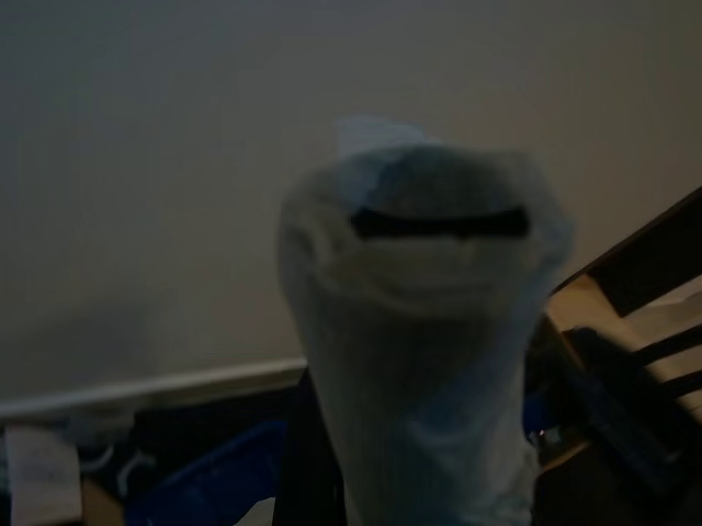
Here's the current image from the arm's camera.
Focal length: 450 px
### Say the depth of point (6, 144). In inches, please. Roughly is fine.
13in

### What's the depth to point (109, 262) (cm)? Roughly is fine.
46cm

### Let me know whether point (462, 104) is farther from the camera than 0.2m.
yes

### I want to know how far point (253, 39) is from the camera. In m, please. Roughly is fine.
0.32m

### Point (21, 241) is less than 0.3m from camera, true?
no

